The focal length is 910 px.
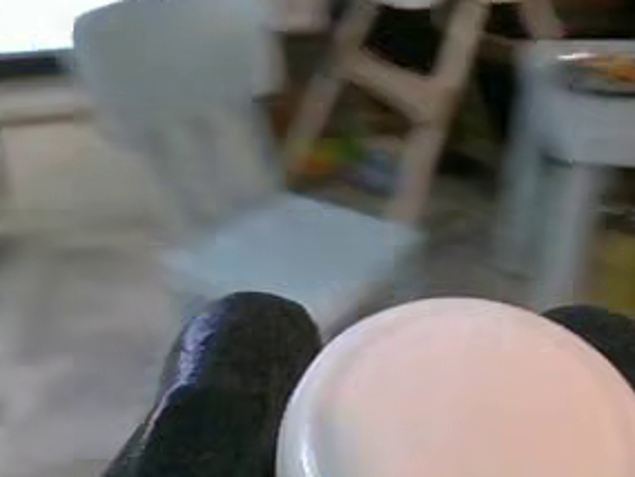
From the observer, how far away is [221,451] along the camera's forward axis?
65 mm

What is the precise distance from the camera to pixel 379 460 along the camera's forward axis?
64 mm

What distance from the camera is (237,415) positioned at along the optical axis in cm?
6.9

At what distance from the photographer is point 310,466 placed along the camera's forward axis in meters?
0.064

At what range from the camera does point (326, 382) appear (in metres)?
0.069

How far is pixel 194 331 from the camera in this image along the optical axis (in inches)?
3.40

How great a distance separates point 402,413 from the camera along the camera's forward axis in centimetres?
6.6

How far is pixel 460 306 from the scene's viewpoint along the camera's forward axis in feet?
0.250
